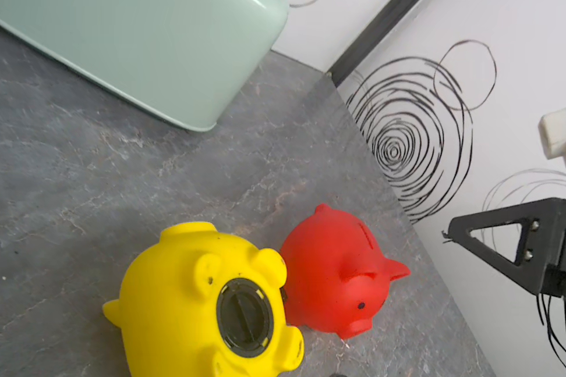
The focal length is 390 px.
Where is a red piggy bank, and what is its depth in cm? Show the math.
Pixel: (340, 270)
Edge pixels: (283, 242), (378, 309)
Apparent size = sqrt((378 - 283)^2 + (309 - 242)^2) = 116 px
Actual size: about 11.0 cm
Distance = focal length * actual size / apparent size = 390 * 11.0 / 116 = 37.0 cm
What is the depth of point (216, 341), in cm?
21.7
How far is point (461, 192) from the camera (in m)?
0.75
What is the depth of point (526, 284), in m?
0.29
